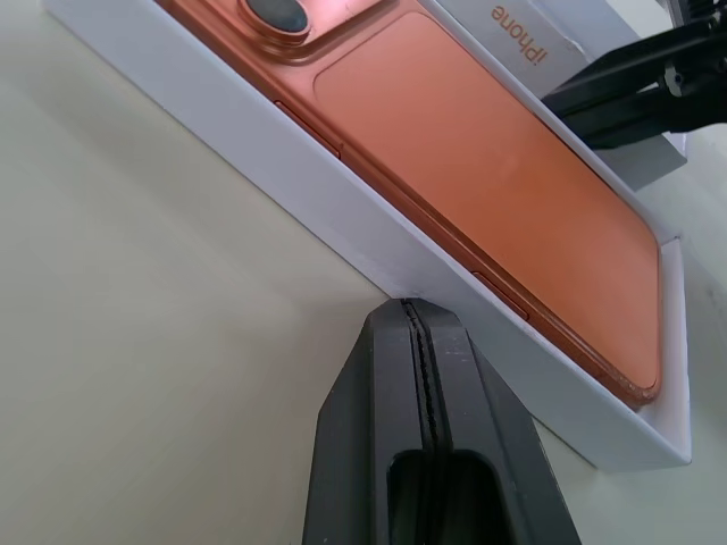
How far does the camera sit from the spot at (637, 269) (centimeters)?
12.9cm
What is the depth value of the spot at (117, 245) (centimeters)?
8.7cm
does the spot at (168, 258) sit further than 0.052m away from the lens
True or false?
true
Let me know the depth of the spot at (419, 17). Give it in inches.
5.1in
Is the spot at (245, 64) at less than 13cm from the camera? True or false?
true
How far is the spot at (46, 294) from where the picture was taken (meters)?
0.078m
